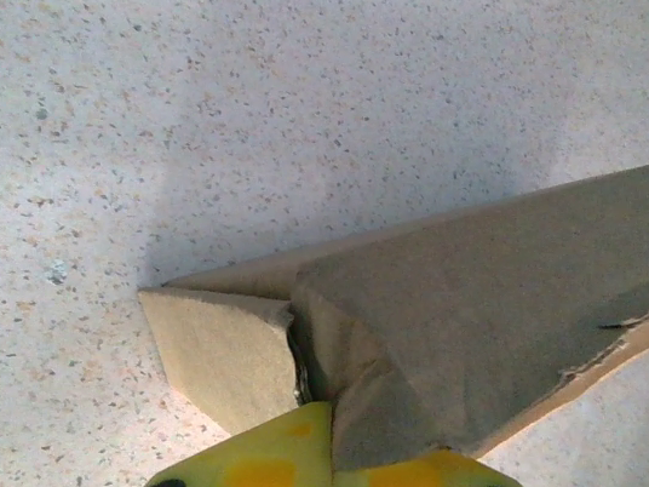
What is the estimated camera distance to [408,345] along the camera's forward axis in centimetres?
7.9

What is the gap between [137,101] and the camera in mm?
231

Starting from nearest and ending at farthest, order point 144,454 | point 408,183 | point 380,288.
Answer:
point 380,288 → point 144,454 → point 408,183

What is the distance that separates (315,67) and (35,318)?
0.652 feet

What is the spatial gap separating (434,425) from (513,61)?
0.375 meters

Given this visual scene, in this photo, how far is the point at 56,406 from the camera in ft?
0.678

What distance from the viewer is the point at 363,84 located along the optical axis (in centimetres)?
29.9

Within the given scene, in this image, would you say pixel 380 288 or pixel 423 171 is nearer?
pixel 380 288

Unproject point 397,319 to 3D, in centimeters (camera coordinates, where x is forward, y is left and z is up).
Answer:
(8.4, -1.3, -1.4)

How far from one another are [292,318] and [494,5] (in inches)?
14.24

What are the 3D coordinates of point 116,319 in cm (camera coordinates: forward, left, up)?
(22.1, 9.8, -3.6)

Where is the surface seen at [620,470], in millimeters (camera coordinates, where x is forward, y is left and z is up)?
(426, -276, -212)

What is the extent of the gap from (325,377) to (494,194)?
30.2 centimetres

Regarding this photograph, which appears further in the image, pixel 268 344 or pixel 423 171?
pixel 423 171

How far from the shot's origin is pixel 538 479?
367 mm

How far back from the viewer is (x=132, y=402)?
0.223 metres

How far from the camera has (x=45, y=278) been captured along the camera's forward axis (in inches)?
8.16

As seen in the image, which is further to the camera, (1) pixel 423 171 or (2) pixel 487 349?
(1) pixel 423 171

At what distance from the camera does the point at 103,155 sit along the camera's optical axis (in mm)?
222

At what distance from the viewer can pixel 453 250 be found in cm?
10.7

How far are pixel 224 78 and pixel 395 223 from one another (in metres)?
0.135

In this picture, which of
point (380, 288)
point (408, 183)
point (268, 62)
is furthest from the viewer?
point (408, 183)

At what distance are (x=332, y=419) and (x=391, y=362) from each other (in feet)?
0.045
